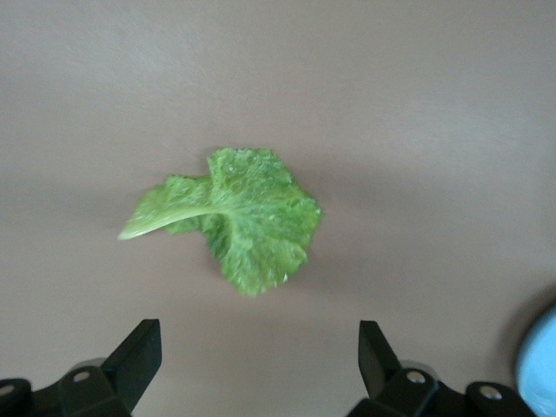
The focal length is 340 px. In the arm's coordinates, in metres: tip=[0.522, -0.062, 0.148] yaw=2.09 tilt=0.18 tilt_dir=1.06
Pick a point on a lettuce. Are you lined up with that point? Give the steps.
Lettuce: pixel (257, 221)
Spot straight below the gripper: (254, 243)
Offset right in the image ≈ 0.004 m
Offset up in the image ≈ 0.019 m
Image right, in the arm's axes = (cos(yaw), sin(yaw)) = (cos(2.09), sin(2.09)) = (-0.496, 0.868)
Image up, in the arm's axes = (-sin(yaw), cos(yaw)) = (-0.868, -0.496)
Move = offset right × image right + offset up × image up = 0.004 × (-0.496, 0.868) + 0.019 × (-0.868, -0.496) = (-0.018, -0.006) m
Goal = tip + move = (0.522, -0.062) + (-0.018, -0.006) = (0.504, -0.068) m
Length of the move = √((-0.018)² + (-0.006)²) = 0.019 m
Lined up (within 0.02 m)? 0.019 < 0.02, so yes
